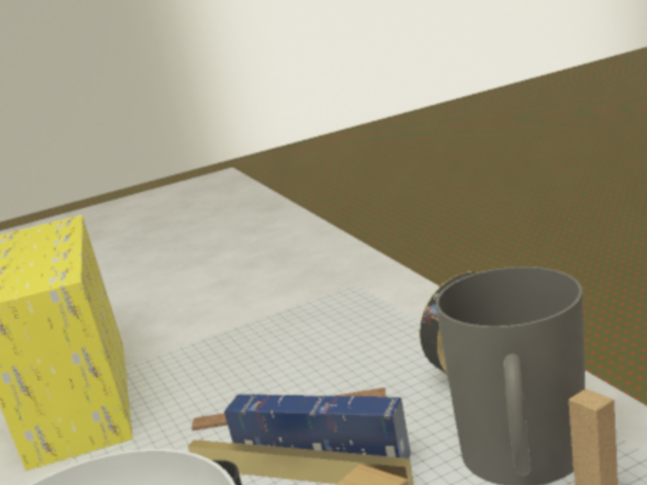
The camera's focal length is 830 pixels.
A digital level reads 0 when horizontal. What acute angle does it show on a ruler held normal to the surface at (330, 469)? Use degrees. 0 deg
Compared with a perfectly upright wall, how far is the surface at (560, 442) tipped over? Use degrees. 2 deg
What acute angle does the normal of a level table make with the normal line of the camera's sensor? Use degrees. 71 deg
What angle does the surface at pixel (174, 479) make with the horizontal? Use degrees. 77 deg
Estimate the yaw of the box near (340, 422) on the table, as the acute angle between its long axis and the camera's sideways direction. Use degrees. 20 deg
